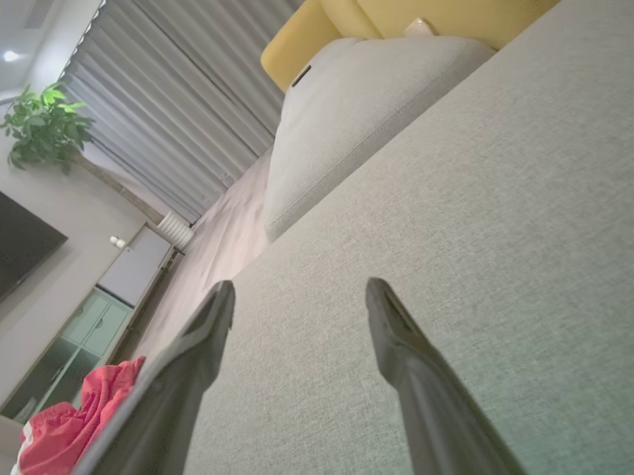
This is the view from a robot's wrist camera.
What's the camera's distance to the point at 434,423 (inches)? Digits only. 2.4
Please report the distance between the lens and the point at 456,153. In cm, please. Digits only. 28.6
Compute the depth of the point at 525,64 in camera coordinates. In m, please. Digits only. 0.313
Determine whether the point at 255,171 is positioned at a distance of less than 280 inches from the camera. Yes
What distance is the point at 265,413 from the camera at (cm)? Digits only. 23.4
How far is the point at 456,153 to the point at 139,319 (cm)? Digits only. 315.3
